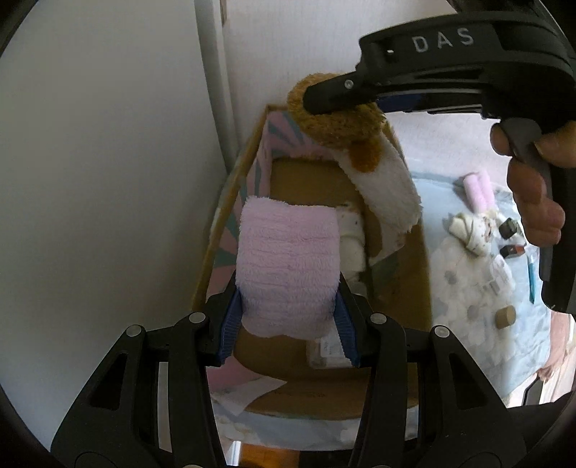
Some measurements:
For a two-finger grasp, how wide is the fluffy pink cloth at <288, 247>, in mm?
50
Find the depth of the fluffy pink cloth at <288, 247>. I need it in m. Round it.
0.11
